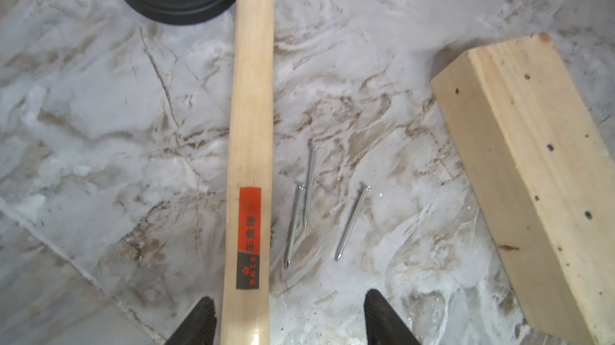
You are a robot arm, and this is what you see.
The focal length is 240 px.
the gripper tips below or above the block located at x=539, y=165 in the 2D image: below
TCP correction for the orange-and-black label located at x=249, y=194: 0.021 meters left, 0.008 meters up
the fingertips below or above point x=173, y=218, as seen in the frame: below
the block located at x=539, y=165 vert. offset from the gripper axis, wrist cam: 0.021 meters up
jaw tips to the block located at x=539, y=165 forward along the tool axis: 0.084 meters
